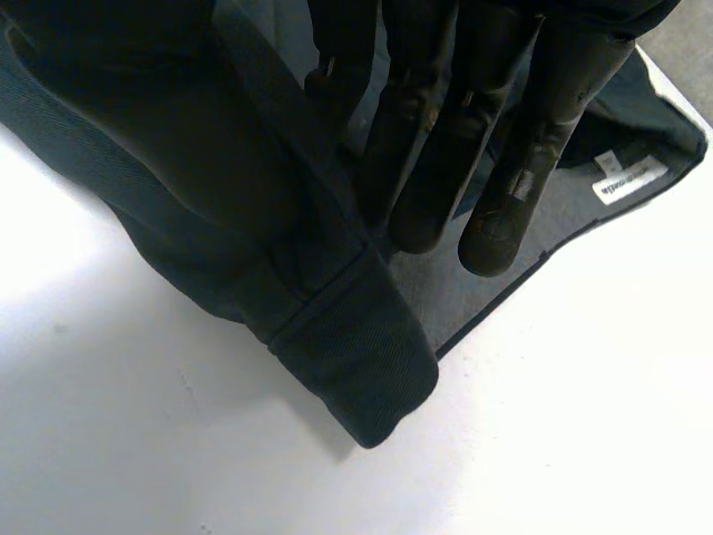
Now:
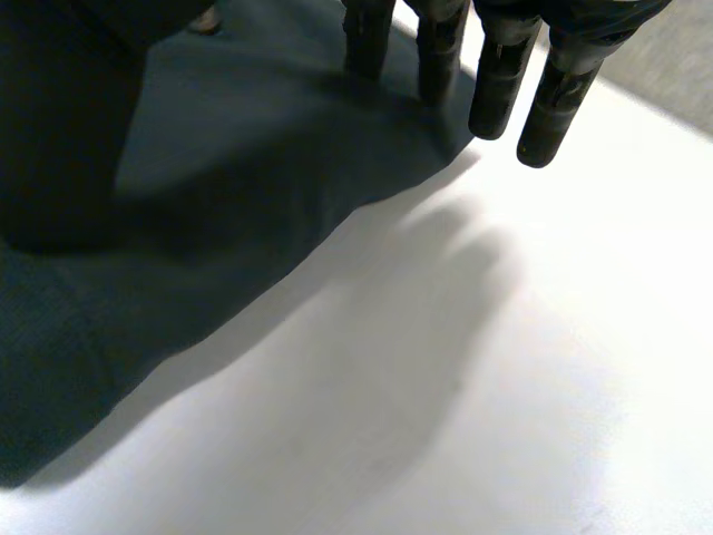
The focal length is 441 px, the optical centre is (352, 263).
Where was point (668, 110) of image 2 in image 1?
[707, 115]
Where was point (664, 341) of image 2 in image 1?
[641, 259]
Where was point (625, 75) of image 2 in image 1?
[683, 72]
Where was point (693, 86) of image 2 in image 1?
out of view
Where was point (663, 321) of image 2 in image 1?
[644, 249]
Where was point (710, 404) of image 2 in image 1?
[655, 297]
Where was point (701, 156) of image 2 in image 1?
out of view
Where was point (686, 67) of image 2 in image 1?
out of view
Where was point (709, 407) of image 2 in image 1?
[653, 298]
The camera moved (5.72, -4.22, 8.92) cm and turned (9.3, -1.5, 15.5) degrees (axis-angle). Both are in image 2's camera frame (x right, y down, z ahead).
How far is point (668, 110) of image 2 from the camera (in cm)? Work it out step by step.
Match in image 1: (707, 115)
Lens distortion: small
Without the rotation = (707, 115) rotated by (-9.3, 1.5, -15.5) degrees = (664, 102)
Disparity in y = 102 - 110 = -8 px, too small to triangulate
Depth by eye: about 49.2 cm
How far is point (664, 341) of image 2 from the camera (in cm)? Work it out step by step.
Match in image 1: (641, 259)
Lens distortion: small
Without the rotation = (641, 259) rotated by (-9.3, 1.5, -15.5) degrees = (655, 250)
Disparity in y = 250 - 341 = -91 px
Pixels from centre = 250 - 263 = -13 px
Depth = (focal length * move down - pixels from centre * move ahead) / disparity = (441 * (-4.22) - (-13) * 8.92) / (-91) = (-1861.02 - (-115.96)) / (-91) = -1745.06 / (-91) = 19.2 cm
